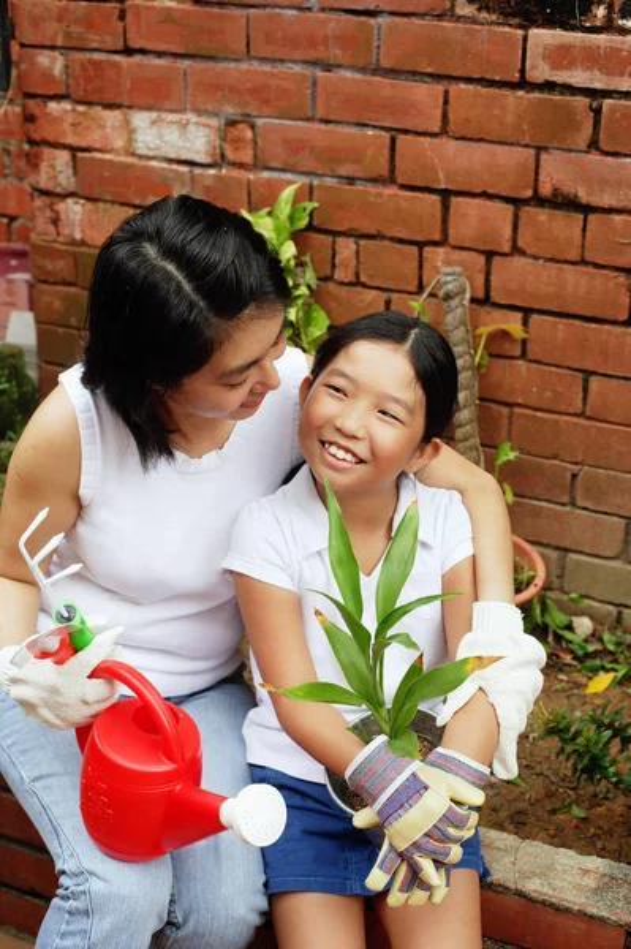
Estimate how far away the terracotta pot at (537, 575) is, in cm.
272.5
